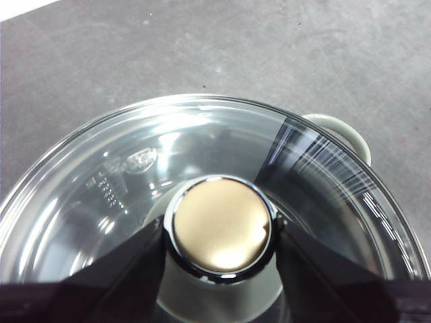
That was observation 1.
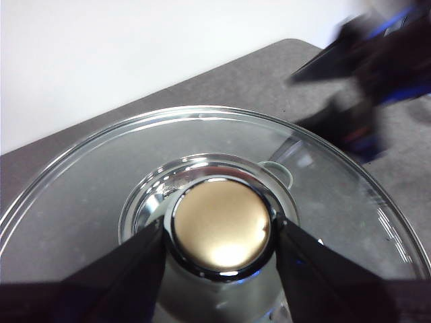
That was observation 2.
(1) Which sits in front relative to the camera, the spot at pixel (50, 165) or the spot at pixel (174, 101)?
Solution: The spot at pixel (50, 165).
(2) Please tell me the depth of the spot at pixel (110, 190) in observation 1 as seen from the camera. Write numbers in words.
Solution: Twenty-one centimetres.
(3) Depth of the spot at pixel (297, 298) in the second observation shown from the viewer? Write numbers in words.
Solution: Ten centimetres.
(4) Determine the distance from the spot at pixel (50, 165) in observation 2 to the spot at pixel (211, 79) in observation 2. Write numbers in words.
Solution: Seventy-nine centimetres.
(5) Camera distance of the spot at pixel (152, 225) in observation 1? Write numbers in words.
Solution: Twelve centimetres.
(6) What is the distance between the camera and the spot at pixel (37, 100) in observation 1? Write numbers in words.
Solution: Thirty-eight centimetres.
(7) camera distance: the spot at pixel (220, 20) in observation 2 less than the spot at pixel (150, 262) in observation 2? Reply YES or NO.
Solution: NO.
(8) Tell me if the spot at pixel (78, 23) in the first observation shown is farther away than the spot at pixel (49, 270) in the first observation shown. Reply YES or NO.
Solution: YES.
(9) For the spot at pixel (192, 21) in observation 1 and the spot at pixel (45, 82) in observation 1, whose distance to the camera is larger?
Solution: The spot at pixel (192, 21) in observation 1.
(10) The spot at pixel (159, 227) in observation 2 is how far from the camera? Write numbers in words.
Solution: Eleven centimetres.
